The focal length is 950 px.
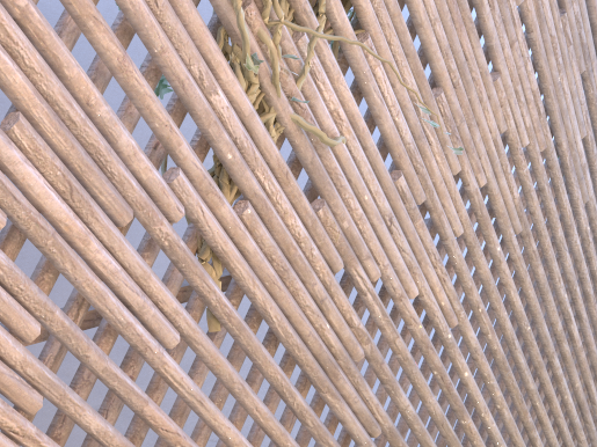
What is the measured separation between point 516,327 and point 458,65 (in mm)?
907

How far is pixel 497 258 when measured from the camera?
264 centimetres

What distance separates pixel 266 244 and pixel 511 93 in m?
1.08

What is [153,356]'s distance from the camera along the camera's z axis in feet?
4.91

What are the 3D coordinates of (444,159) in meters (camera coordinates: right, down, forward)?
(0.32, -0.13, 2.31)

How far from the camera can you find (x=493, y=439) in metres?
2.74

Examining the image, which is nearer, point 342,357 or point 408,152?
point 342,357

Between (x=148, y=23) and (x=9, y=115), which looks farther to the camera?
(x=148, y=23)

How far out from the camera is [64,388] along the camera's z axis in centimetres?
133

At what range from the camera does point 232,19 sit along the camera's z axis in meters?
1.66

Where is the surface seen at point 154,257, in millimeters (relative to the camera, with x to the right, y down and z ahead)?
(-232, 54, 1586)

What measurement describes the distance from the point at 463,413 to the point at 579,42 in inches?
42.9

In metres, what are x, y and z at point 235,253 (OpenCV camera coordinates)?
(-0.11, 0.05, 1.67)

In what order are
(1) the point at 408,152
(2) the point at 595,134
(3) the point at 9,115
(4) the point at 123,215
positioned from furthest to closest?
(2) the point at 595,134 > (1) the point at 408,152 > (4) the point at 123,215 > (3) the point at 9,115

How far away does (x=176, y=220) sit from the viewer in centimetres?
155

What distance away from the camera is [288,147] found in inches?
157

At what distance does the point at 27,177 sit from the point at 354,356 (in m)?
0.95

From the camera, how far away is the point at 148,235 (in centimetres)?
159

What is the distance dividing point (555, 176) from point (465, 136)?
2.10 ft

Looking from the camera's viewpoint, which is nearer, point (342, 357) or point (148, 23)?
point (148, 23)

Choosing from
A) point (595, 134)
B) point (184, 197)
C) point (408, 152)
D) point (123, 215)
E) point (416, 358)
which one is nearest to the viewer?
point (123, 215)

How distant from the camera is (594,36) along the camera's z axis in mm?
3128

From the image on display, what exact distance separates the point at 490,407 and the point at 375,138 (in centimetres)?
180
